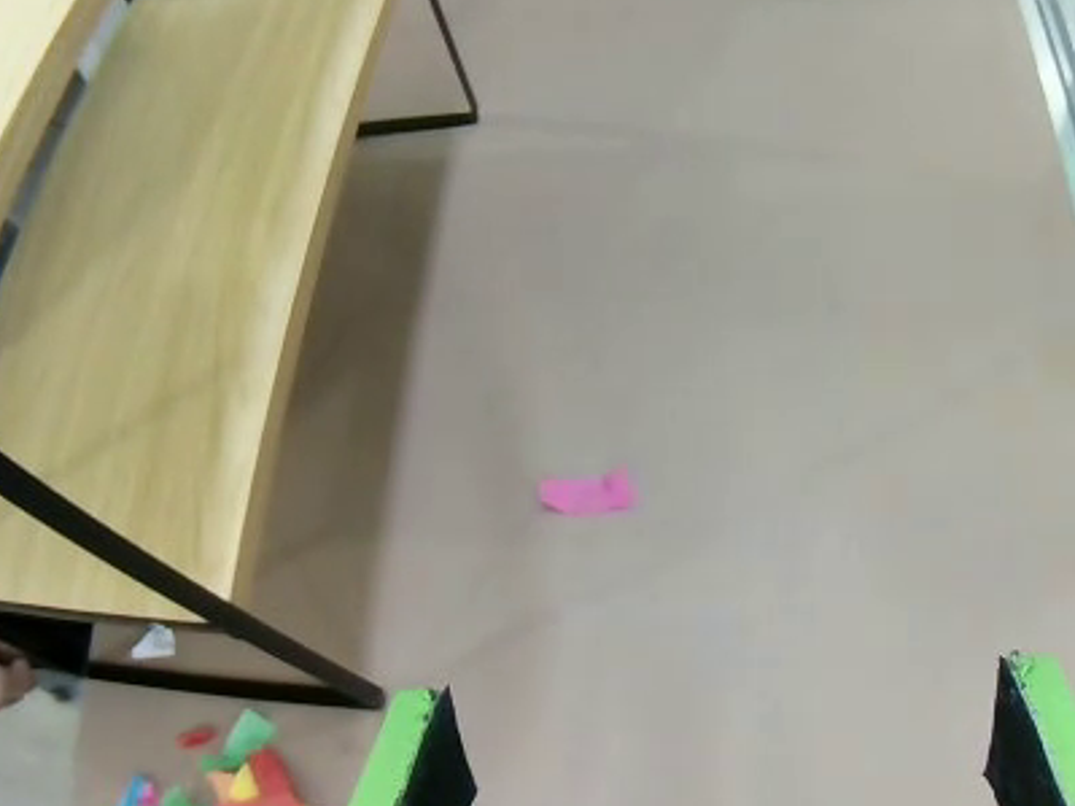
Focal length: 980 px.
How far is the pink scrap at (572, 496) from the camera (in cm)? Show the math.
Physical span ≈ 5.1 cm
Edges: (540, 501), (633, 489)
Apparent span = sqrt((633 - 540)^2 + (501 - 489)^2) = 94 px
Depth = focal length * physical span / apparent span = 980 * 5.1 / 94 = 53.2 cm
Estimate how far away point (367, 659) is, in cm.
49.3
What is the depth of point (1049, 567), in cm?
47.4
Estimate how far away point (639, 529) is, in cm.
51.0
